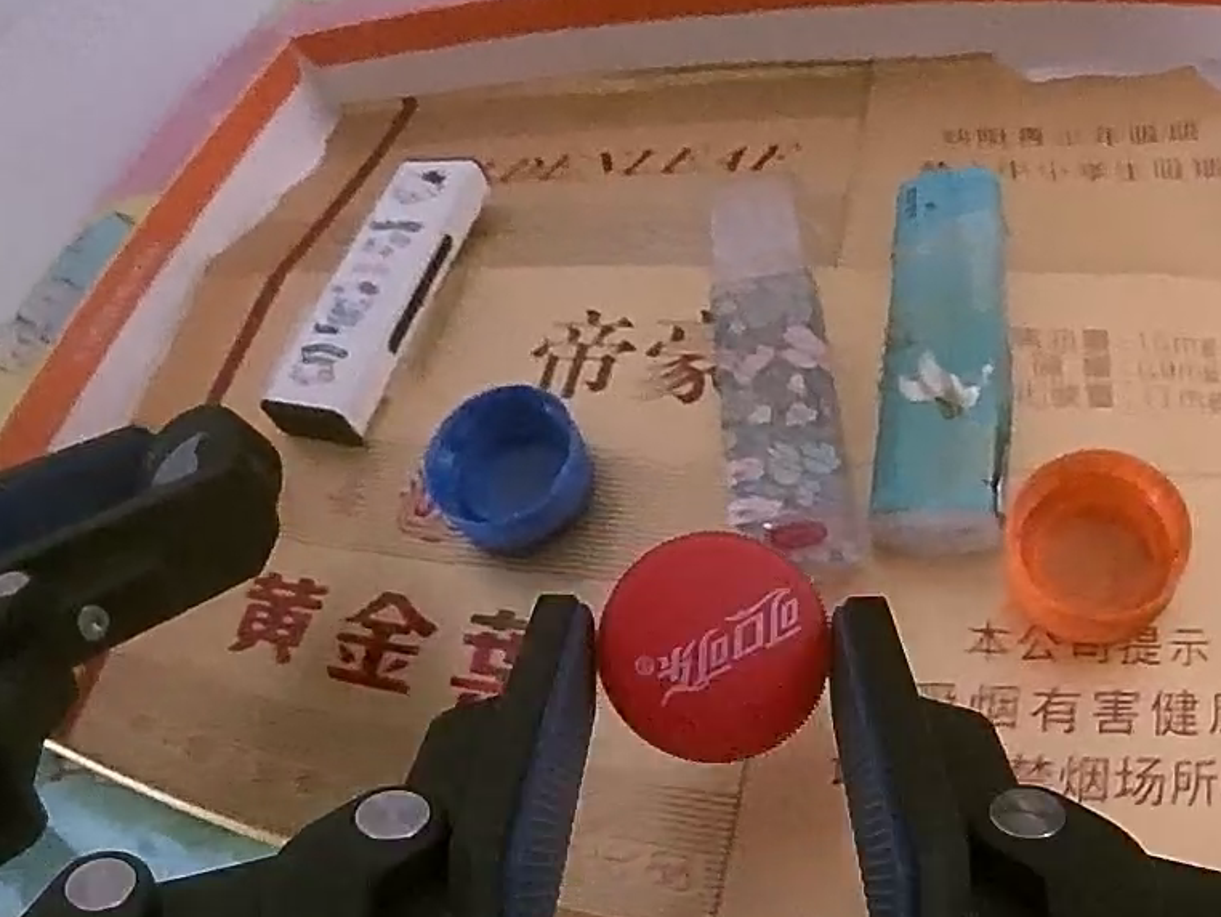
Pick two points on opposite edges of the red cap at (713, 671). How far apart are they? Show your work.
Real size ≈ 2.9 cm
Edge pixels: (713, 533), (713, 763)
Size in the image = 763 − 533 = 230 px
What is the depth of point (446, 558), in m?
0.18
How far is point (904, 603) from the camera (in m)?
0.16
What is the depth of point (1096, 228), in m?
0.20
